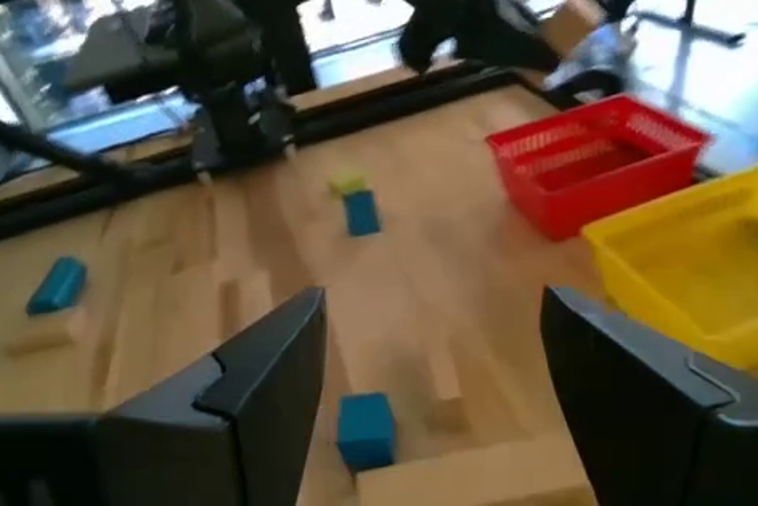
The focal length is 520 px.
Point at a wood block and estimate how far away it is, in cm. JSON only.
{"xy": [50, 330], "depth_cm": 43.2}
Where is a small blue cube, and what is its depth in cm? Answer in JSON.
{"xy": [360, 208], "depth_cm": 48.7}
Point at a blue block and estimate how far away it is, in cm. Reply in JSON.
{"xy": [365, 415], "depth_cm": 29.4}
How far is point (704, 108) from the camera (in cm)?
222.7
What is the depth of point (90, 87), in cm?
90.2
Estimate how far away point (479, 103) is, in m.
0.675
